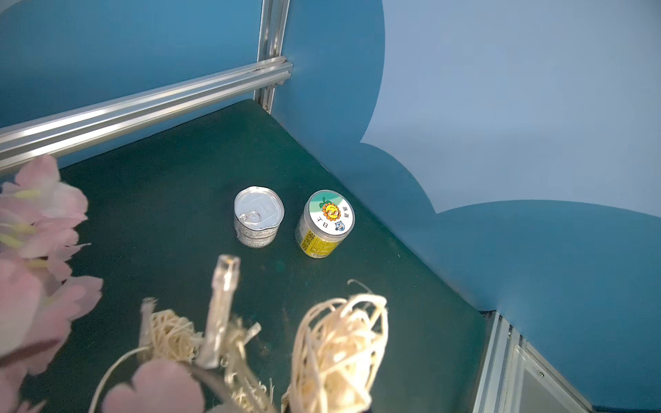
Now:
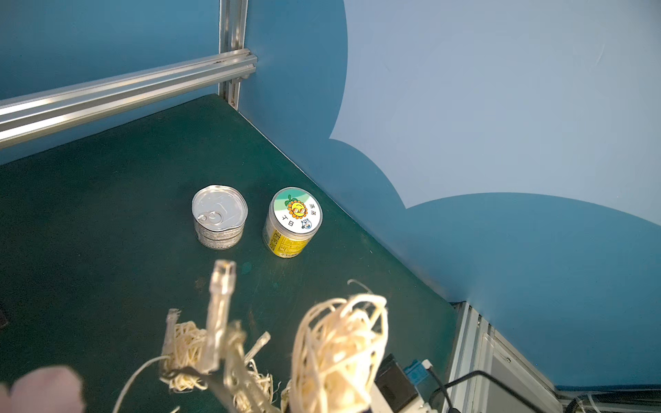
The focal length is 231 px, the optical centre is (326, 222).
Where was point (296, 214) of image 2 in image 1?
[330, 216]
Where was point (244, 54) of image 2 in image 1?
[281, 62]
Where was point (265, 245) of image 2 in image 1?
[297, 245]
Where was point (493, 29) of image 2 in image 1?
[540, 34]
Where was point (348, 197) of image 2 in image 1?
[376, 200]
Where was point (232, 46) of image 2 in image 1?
[270, 54]
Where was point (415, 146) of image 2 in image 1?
[449, 151]
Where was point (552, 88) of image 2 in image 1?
[604, 93]
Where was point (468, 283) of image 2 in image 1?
[499, 292]
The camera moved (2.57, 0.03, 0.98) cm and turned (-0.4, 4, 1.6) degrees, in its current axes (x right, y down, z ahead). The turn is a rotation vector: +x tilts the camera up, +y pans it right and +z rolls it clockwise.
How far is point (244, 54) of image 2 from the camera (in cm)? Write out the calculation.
Same point in image 1: (281, 62)
Lens distortion: small, but non-square pixels can throw off triangulation
Depth: about 44.9 cm
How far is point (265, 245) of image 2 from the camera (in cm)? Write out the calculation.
Same point in image 1: (297, 245)
Lens distortion: small
With the camera's turn undone = (297, 245) rotated by (0.4, -4, -1.6) degrees = (281, 245)
Parallax in x = 281 - 265 = 16 px
Pixels from centre = 281 - 326 = -45 px
Depth = (focal length * move right - pixels from centre * move ahead) / parallax = (231 * 2.57 - (-45) * 0.98) / 16 = (593.67 - (-44.1)) / 16 = 637.77 / 16 = 39.9 cm
